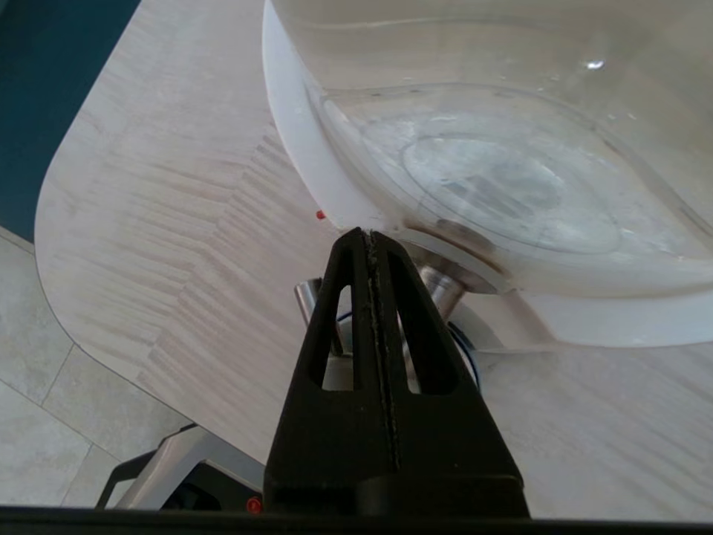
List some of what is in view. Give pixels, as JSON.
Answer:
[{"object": "tap", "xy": [311, 293]}]

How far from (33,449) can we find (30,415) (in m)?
0.090

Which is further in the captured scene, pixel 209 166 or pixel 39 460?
pixel 39 460

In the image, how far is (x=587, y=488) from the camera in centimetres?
33.7

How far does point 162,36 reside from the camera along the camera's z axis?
443mm

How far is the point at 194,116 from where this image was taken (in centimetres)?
42.3

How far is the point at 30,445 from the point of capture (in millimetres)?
1211

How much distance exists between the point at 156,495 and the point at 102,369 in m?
0.466

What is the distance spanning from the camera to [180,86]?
16.95 inches

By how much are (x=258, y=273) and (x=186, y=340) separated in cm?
8.3

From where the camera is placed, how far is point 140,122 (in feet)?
1.411

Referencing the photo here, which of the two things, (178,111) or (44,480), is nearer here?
(178,111)

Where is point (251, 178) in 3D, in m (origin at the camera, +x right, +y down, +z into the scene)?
(-0.091, -0.076, 0.406)

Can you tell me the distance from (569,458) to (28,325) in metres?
1.418

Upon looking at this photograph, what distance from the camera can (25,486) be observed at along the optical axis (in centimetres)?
119.6

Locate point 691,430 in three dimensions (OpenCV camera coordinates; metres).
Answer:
(0.225, 0.110, 0.336)

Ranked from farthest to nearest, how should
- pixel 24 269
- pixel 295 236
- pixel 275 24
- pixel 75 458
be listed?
pixel 24 269 → pixel 75 458 → pixel 295 236 → pixel 275 24

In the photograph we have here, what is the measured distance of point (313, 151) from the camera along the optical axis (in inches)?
5.54
